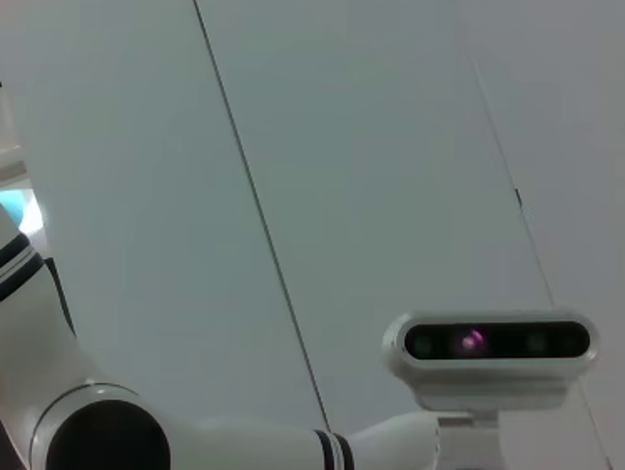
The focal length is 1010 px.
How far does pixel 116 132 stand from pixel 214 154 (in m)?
0.167

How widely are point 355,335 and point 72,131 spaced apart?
55.1 cm

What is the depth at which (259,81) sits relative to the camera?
1509 millimetres

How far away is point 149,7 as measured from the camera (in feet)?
5.098

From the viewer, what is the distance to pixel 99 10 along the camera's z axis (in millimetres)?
1574

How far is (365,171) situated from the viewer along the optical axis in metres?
1.469

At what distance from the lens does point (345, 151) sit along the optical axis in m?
1.476

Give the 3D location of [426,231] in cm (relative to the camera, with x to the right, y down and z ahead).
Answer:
(16.2, -0.5, 144.5)

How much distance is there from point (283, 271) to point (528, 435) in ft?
1.345

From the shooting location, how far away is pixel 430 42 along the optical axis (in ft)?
4.755

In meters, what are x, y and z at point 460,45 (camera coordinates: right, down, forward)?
(0.208, -0.266, 1.438)

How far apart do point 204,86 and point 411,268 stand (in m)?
0.418

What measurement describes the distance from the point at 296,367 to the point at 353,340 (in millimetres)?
94

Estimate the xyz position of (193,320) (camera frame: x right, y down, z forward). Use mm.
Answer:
(-181, 129, 1524)

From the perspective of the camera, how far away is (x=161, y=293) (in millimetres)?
1538

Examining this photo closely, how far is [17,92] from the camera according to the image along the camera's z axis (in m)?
1.606

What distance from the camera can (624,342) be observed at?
54.07 inches

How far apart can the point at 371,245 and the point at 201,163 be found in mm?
290
